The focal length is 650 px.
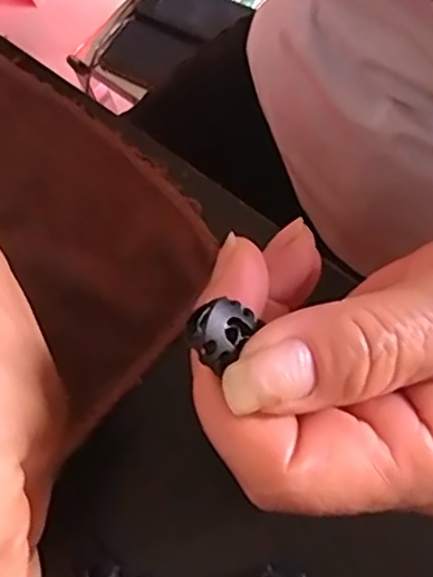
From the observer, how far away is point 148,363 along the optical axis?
0.227 meters

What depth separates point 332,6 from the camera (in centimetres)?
31.6

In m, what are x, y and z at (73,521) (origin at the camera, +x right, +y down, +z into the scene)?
(-0.043, 0.069, 0.211)

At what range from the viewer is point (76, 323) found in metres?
0.234

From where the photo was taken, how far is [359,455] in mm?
148

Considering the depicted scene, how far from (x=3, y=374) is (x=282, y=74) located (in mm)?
284

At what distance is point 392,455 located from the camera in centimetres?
14.8

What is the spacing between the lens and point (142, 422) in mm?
223

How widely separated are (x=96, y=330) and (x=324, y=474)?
0.110 m

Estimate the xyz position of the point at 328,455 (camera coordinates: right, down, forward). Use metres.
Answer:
(0.025, 0.036, 0.148)

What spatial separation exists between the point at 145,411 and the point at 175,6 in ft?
2.193

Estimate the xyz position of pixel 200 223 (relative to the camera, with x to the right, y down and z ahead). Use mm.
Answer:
(-6, -24, 240)

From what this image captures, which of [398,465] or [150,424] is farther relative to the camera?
[150,424]

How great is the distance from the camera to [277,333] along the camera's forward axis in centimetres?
14.8

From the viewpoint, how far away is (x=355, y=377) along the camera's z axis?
0.144 metres

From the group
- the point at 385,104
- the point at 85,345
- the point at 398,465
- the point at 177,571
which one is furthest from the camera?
the point at 385,104

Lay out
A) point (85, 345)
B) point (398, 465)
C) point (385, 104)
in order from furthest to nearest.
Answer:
point (385, 104), point (85, 345), point (398, 465)

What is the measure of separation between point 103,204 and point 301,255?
9.5cm

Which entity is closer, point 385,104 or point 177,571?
point 177,571

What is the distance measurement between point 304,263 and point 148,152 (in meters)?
0.094

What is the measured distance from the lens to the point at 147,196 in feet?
0.812

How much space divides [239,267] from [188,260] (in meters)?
0.064

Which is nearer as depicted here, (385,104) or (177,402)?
(177,402)
